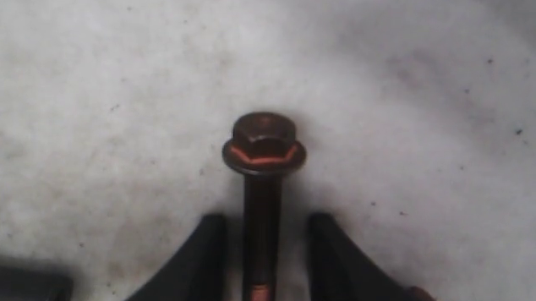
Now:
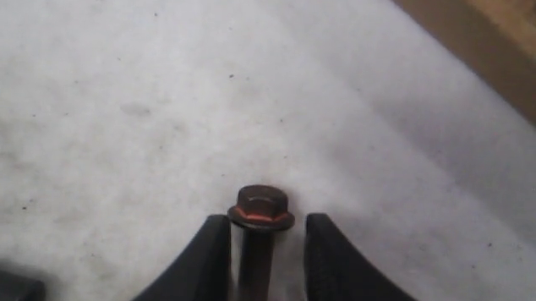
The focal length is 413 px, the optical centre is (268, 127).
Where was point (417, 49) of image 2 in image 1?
out of view
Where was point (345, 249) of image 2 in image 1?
on the gripper
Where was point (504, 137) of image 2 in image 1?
out of view
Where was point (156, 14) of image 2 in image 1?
out of view
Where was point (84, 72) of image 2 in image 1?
out of view
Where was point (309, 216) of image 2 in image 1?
on the gripper
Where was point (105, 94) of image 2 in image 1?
out of view
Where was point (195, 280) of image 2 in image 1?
on the gripper
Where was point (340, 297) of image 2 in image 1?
on the gripper
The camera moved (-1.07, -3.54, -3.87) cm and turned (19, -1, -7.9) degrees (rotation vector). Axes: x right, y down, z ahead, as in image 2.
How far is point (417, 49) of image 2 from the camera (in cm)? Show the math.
Match in image 1: out of view, so can't triangulate
Depth ≈ 13.2 cm
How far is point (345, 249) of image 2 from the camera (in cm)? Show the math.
Match in image 1: it moves with the camera, so can't triangulate
Depth ≈ 9.4 cm
